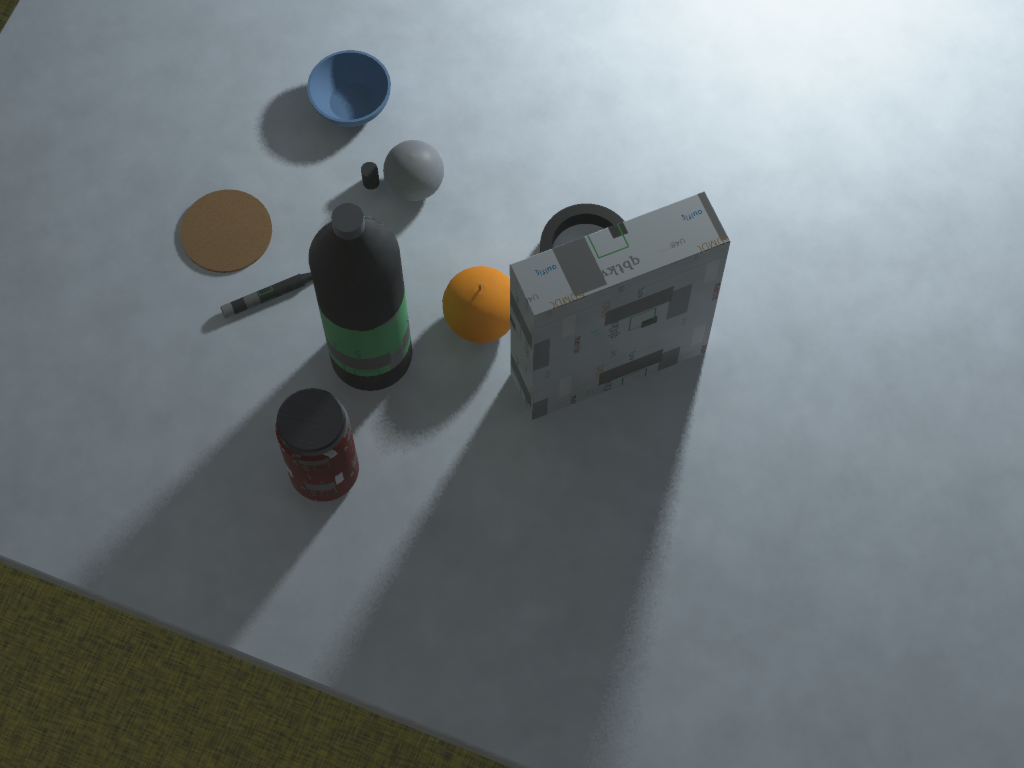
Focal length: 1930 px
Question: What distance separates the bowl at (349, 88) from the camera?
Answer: About 2.18 metres.

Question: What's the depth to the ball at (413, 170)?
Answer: About 2.07 metres.

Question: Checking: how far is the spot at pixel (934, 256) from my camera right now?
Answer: About 2.10 metres.

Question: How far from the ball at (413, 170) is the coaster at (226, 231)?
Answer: About 0.22 metres.

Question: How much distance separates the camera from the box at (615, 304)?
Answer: About 1.84 metres.

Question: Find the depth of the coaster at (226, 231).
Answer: About 2.11 metres.

